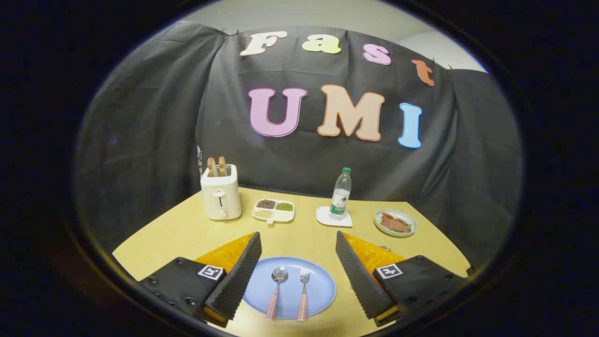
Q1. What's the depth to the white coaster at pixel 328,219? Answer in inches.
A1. About 21.7 in

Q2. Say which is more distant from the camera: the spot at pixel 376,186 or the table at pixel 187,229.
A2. The spot at pixel 376,186

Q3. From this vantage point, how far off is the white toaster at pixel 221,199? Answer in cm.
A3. About 41.5 cm

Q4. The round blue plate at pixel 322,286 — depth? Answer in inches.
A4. About 9.4 in

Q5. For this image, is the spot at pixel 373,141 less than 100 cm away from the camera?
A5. Yep

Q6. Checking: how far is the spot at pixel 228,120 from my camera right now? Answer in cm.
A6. About 72.2 cm

